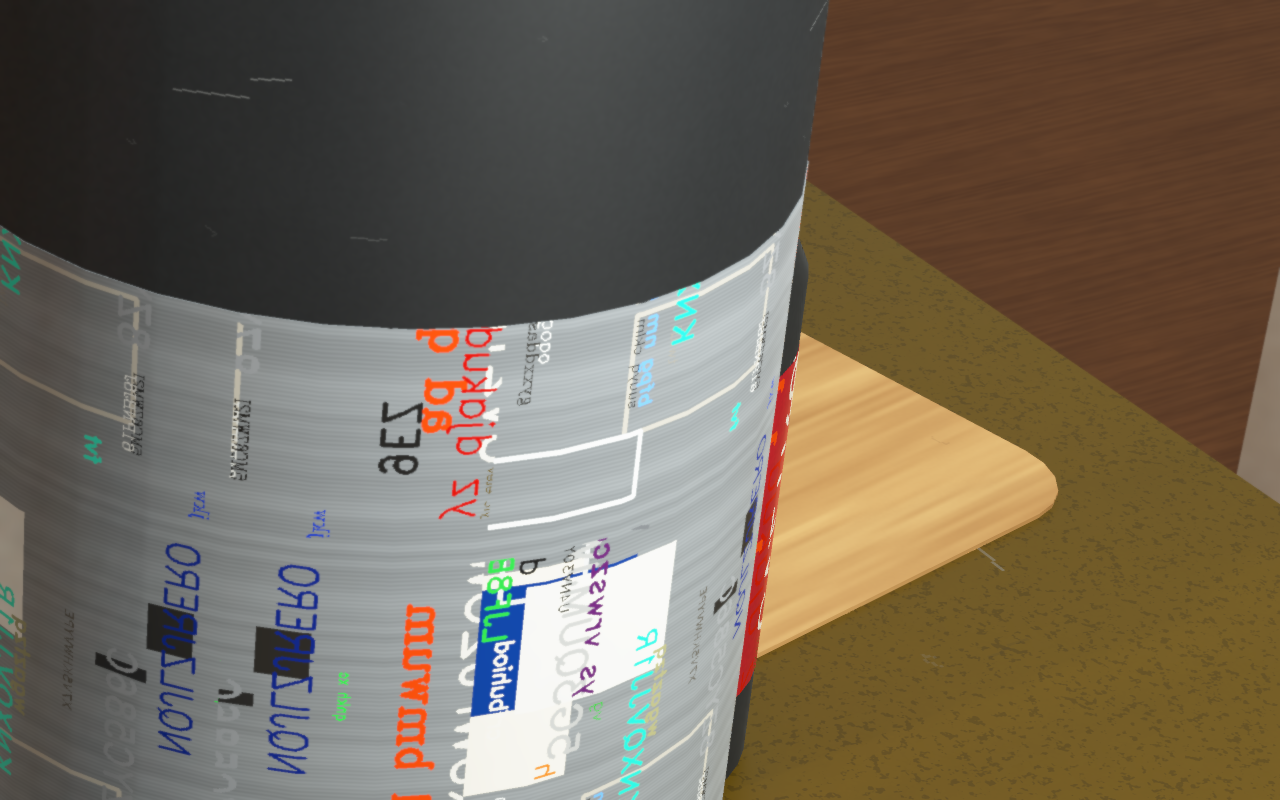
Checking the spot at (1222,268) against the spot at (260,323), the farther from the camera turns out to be the spot at (1222,268).
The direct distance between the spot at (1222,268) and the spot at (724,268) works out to 194.5 centimeters.
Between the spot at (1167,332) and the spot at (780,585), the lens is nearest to the spot at (780,585).
